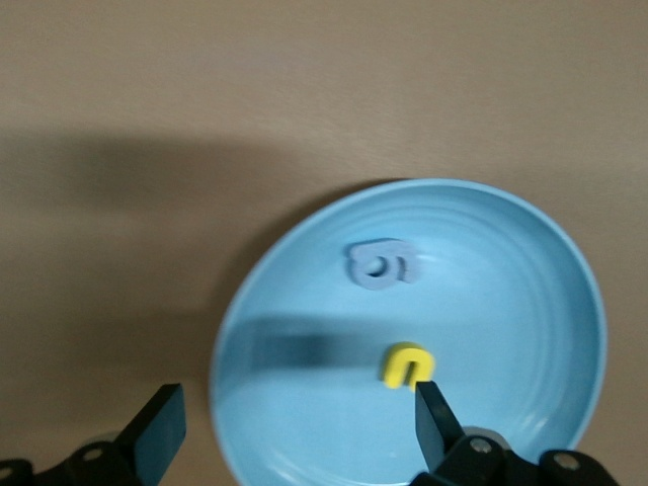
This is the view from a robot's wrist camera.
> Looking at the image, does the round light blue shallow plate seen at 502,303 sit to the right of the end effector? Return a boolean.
true
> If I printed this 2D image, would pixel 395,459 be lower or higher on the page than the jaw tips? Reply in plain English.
Pixel 395,459 is lower in the 2D image.
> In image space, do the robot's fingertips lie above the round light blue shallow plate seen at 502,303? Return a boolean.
False.
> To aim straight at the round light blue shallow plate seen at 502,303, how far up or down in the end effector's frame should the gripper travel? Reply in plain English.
Approximately 0.02 m up.
